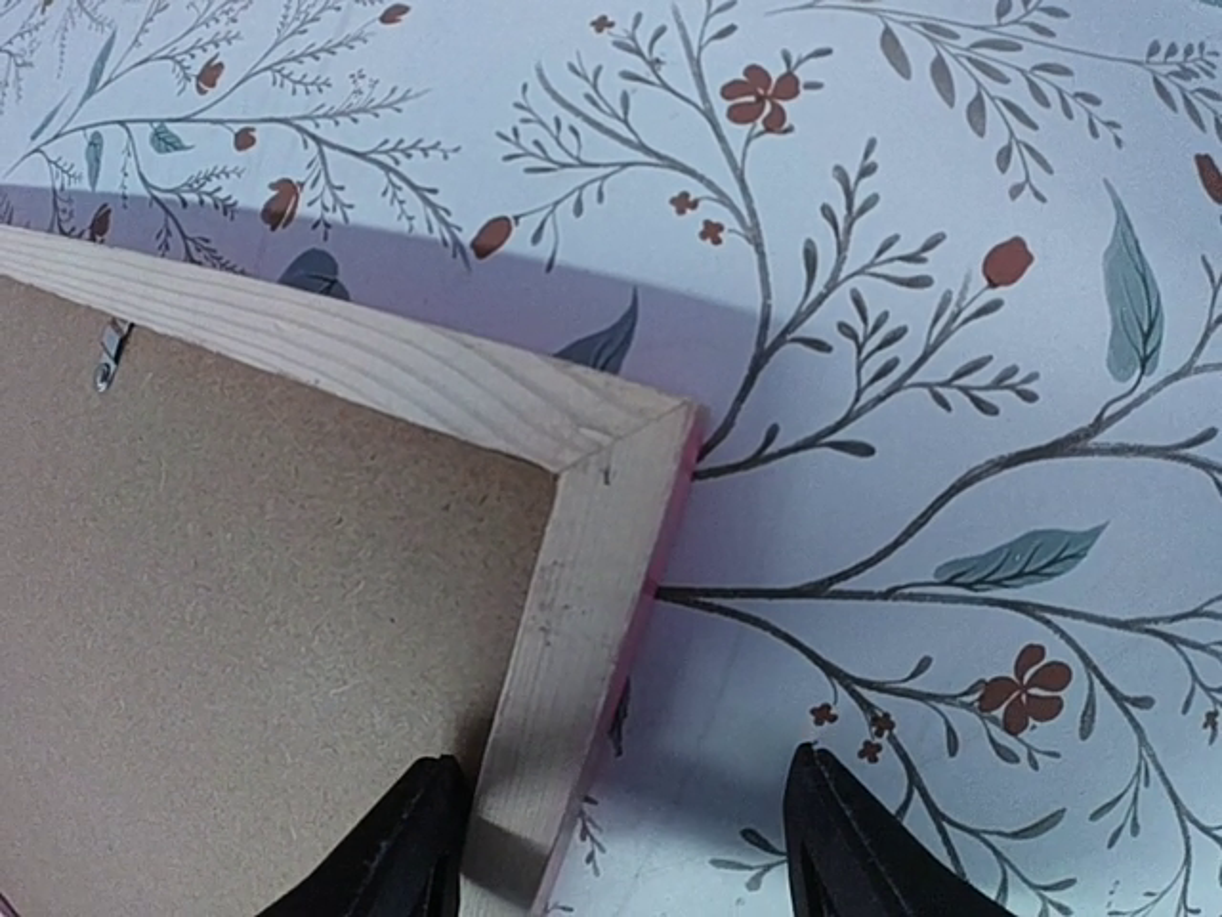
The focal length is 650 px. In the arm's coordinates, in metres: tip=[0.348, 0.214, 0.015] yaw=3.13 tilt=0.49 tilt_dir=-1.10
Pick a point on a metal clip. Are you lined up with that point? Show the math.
Metal clip: at (117, 329)
Going straight down, the gripper lands at: (636, 762)
Offset right in the image ~ -0.116 m
Offset up in the image ~ 0.084 m
Image right, in the arm's axes = (cos(yaw), sin(yaw)) = (cos(3.13), sin(3.13)) = (-1.000, 0.012)
Image up, in the arm's axes = (-sin(yaw), cos(yaw)) = (-0.012, -1.000)
Move = offset right * image right + offset up * image up = -0.116 * (-1.000, 0.012) + 0.084 * (-0.012, -1.000) = (0.115, -0.085) m
New position = tip + move = (0.348, 0.214) + (0.115, -0.085) = (0.463, 0.129) m
Length of the move = sqrt(0.115**2 + (-0.085)**2) = 0.143 m
Lined up (within 0.02 m)? 0.143 >= 0.02, so no
